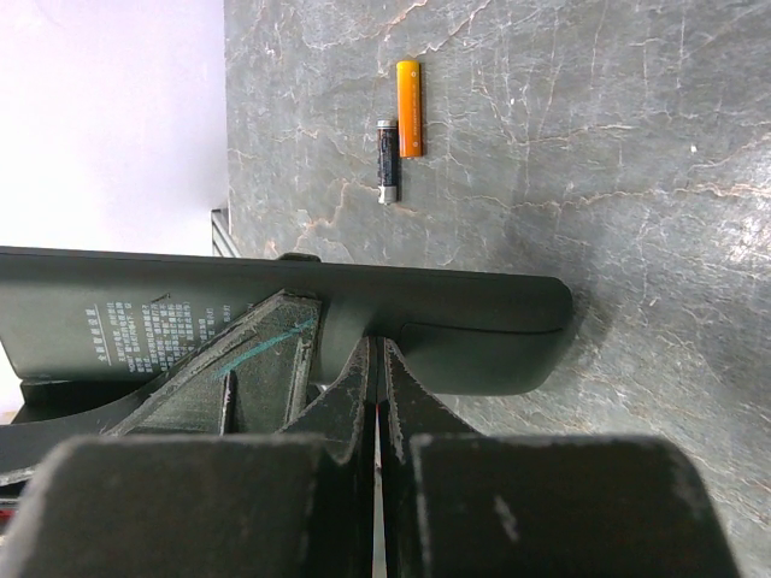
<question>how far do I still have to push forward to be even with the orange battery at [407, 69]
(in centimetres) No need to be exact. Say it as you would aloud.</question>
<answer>Thirteen centimetres.</answer>
